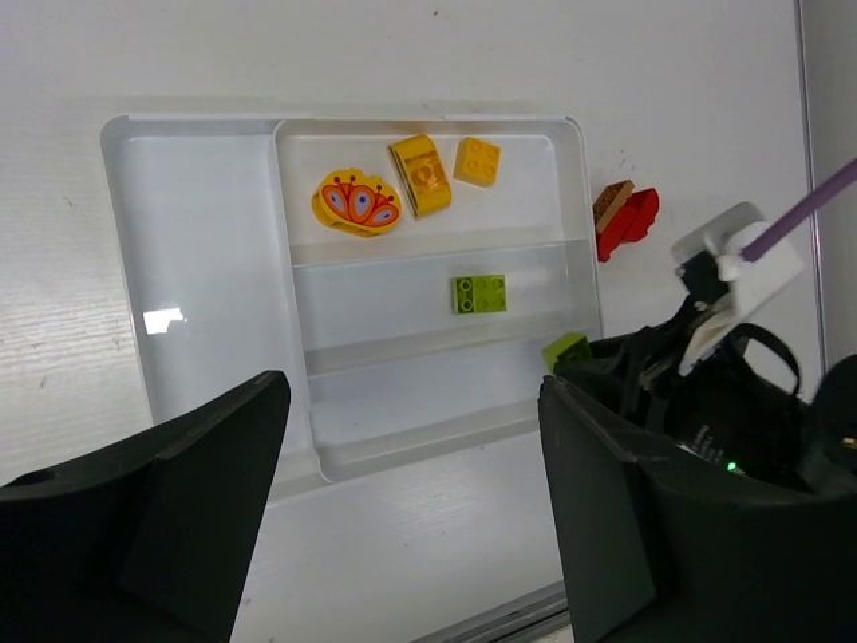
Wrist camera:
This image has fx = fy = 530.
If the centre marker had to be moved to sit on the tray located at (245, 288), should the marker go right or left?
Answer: Left
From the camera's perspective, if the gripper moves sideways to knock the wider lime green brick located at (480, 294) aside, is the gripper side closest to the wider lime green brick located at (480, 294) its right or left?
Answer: Right
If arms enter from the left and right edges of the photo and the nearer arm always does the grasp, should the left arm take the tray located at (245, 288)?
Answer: Yes
